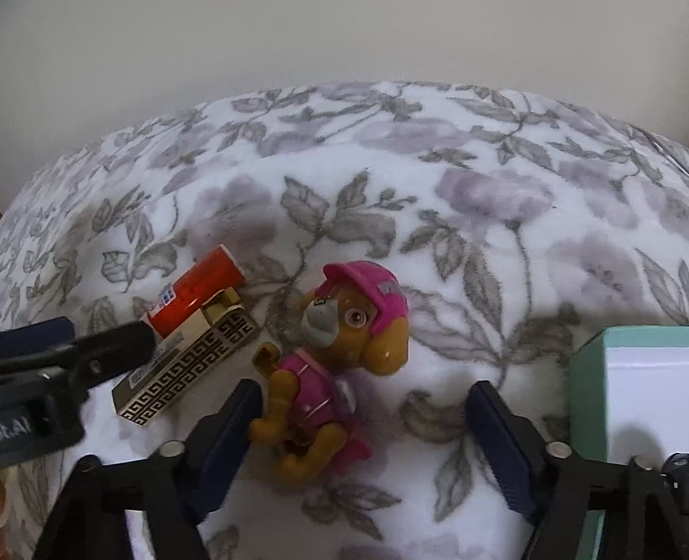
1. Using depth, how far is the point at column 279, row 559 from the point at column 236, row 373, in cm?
distance from the point at column 279, row 559 to the point at column 236, row 373 is roughly 8 cm
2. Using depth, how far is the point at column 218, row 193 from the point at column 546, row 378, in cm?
distance from the point at column 218, row 193 to the point at column 546, row 378 is roughly 21 cm
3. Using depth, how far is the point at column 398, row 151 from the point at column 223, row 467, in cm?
distance from the point at column 398, row 151 to the point at column 223, row 467 is roughly 19 cm
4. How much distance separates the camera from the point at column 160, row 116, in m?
The point at column 160, row 116 appears at a camera distance of 0.34 m.
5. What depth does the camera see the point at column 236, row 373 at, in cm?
The point at column 236, row 373 appears at a camera distance of 13 cm.
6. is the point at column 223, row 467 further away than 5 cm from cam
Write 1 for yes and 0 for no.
1
